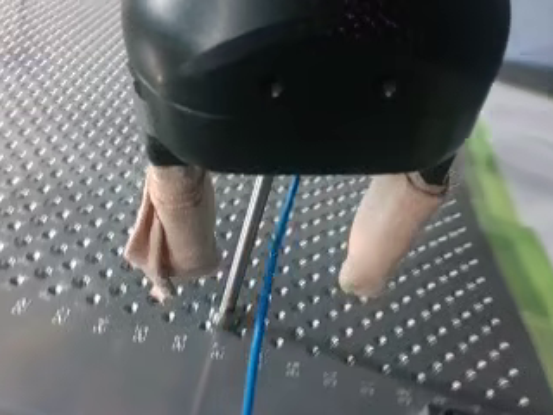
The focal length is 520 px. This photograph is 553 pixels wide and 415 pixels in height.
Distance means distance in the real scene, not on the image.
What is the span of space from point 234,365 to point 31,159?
0.677 ft

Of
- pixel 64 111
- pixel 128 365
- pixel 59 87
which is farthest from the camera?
pixel 59 87

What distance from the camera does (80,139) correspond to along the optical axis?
0.390m

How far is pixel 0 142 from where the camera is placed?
0.360 m

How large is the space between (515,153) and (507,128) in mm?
70

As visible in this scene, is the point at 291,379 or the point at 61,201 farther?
the point at 61,201

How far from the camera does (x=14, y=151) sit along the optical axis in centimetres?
35.7

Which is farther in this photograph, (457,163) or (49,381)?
(457,163)

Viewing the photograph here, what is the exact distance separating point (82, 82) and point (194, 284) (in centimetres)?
26.1

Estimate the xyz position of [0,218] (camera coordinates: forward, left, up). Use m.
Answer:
(0.300, 0.160, -0.007)

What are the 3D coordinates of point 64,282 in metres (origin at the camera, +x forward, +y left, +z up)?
(0.274, 0.112, -0.040)

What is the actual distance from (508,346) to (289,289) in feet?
0.458

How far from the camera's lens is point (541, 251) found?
17.00 inches

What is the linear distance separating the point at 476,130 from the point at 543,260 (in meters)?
0.237

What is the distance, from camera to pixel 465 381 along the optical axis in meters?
0.293

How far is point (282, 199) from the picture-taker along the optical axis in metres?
0.393

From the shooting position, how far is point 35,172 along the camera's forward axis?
343 millimetres

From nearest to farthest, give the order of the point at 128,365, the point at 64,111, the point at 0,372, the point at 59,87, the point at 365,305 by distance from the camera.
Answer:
the point at 0,372, the point at 128,365, the point at 365,305, the point at 64,111, the point at 59,87

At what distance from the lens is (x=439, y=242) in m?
0.401

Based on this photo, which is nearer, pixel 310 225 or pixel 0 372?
pixel 0 372

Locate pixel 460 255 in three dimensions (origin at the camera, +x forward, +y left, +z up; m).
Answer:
(0.395, -0.136, -0.035)

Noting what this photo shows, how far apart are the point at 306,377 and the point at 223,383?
44 millimetres

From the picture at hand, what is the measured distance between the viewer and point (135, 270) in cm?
29.5
